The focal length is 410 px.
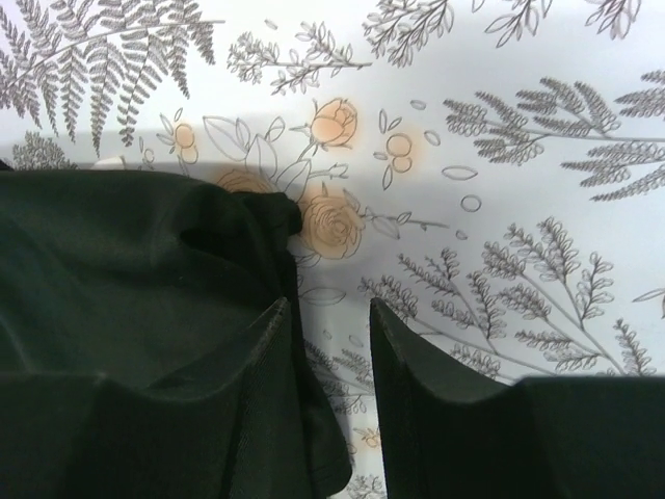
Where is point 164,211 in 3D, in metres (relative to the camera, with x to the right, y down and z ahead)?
(-0.060, -0.015, 0.146)

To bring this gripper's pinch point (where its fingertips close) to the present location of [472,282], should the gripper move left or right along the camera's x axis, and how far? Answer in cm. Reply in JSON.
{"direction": "right", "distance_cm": 5.2}

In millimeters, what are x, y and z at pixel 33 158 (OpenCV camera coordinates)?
(-168, -54, 226)

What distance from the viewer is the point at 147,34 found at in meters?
0.17

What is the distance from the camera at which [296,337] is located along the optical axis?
17.9cm

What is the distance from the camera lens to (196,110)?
0.17 meters

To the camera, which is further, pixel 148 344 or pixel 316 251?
pixel 148 344

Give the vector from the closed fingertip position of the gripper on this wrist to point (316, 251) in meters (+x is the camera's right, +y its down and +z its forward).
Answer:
(-0.005, -0.020, 0.021)

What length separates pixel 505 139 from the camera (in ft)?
0.43

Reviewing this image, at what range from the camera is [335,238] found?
0.542 ft

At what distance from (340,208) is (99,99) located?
133 millimetres

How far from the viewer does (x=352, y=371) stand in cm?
18.0

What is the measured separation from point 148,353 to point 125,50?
0.14 meters

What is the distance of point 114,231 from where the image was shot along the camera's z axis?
15.9 centimetres

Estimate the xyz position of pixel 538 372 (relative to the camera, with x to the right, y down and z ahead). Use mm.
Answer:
(75, 43, 147)

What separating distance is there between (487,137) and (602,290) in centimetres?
6.2

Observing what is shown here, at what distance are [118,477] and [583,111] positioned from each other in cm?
14.1

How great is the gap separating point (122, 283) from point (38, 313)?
7.7cm

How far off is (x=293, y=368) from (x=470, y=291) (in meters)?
0.08

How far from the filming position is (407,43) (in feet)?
0.44

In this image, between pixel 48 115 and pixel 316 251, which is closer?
pixel 316 251

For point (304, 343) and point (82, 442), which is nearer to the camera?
point (82, 442)

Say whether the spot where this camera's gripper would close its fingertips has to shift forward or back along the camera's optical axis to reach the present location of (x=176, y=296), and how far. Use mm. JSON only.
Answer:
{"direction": "forward", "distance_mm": 29}

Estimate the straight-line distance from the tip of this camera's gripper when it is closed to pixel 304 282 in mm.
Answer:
30

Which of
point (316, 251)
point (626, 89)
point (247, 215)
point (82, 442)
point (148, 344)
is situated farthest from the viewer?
point (148, 344)

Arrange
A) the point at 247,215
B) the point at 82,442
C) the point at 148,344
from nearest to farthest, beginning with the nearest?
the point at 82,442 → the point at 247,215 → the point at 148,344

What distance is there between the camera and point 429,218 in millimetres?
148
